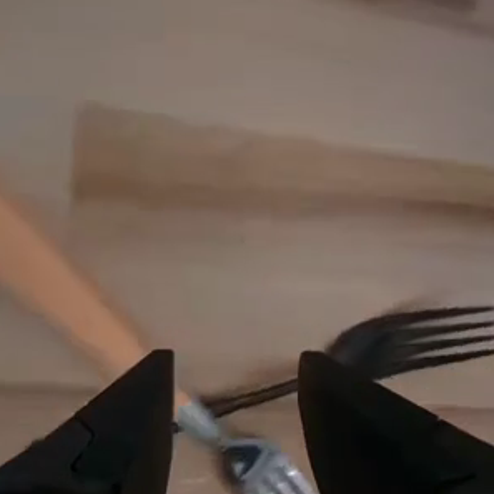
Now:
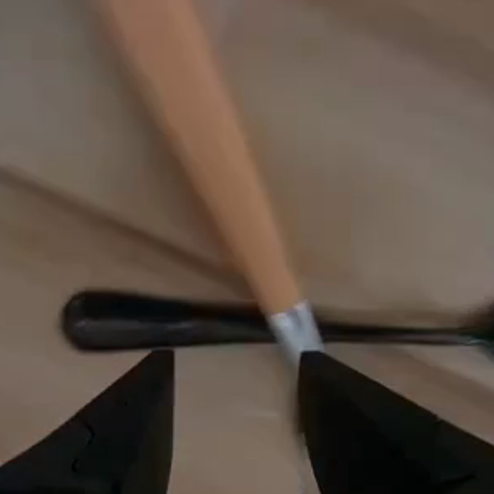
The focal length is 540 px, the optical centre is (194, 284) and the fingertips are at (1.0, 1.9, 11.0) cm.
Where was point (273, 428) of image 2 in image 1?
[207, 489]
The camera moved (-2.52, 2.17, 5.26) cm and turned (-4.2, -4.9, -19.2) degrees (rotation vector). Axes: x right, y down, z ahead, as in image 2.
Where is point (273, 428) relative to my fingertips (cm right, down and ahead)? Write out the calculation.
Same point in image 1: (207, 489)
Lens distortion: small
With the camera's turn undone = (207, 489) rotated by (4.2, 4.9, 19.2) degrees = (191, 446)
Parallax in x = 191 − 273 = -82 px
Pixels from centre = 191 − 194 = -3 px
Depth = (focal length × move right − pixels from centre × move ahead) ÷ parallax = (540 × (-2.52) − (-3) × 5.26) ÷ (-82) = (-1360.8 − (-15.78)) ÷ (-82) = -1345.02 ÷ (-82) = 16.4 cm
Right of the camera = (x − centre x) × depth ÷ focal length = (273 − 194) × 16.4 ÷ 540 = 2.4 cm
Down from the camera = (y − centre y) × depth ÷ focal length = (428 − 284) × 16.4 ÷ 540 = 4.4 cm
From the fingertips = (right, down, depth) − fingertips = (2.4, 4.4, 16.4) − (1.0, 1.9, 11.0) = (1.4, 2.5, 5.4) cm
Between the fingers? no
